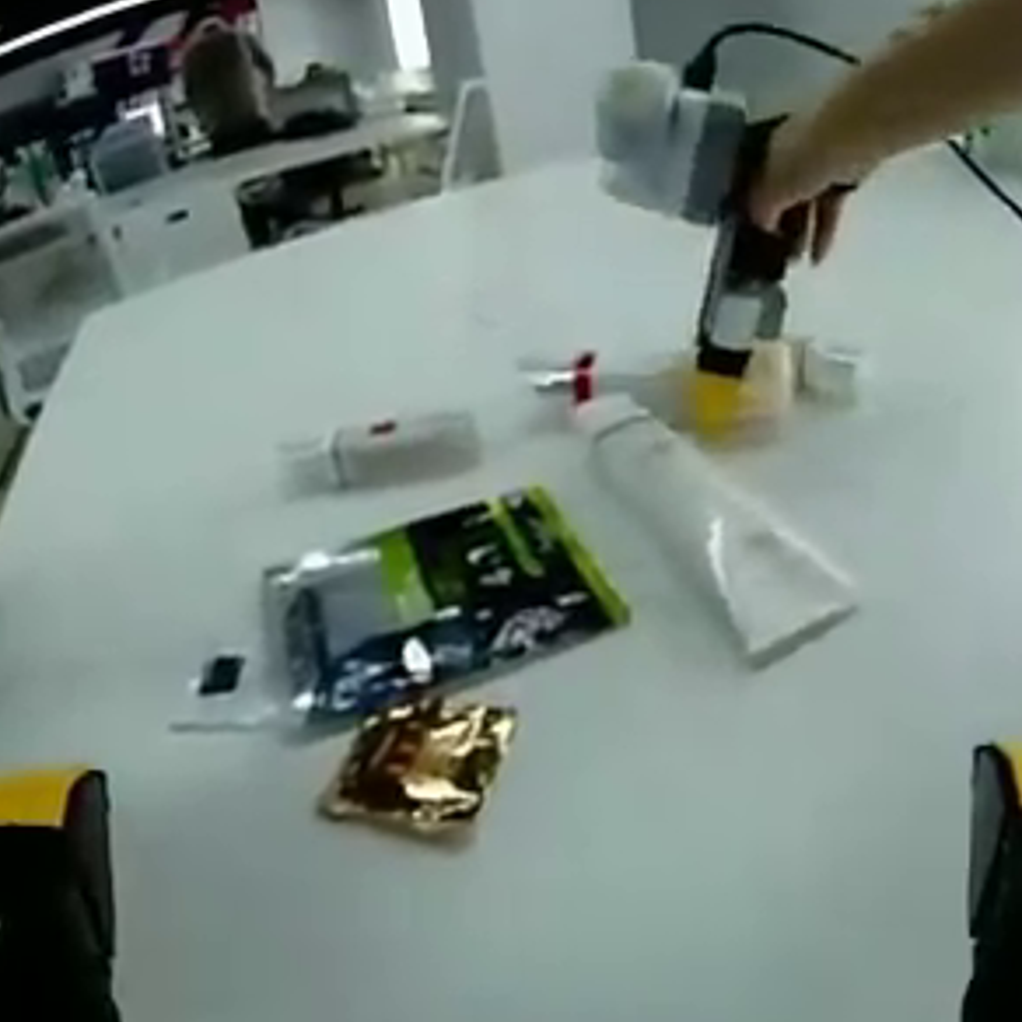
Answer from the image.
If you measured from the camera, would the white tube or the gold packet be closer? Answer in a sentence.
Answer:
Comparing the white tube and the gold packet, the smaller distance from the camera belongs to the gold packet.
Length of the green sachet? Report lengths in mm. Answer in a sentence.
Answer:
Physically, the green sachet is about 161 millimeters in length.
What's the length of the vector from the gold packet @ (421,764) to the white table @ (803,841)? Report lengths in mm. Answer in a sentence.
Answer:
The real-world distance between the gold packet and the white table is approximately 141 millimeters.
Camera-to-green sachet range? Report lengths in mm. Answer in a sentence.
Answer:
The distance between the camera and the green sachet comes out to 338 millimeters.
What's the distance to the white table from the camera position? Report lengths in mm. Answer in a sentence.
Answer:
Measured from the camera, the white table is 206 millimeters away.
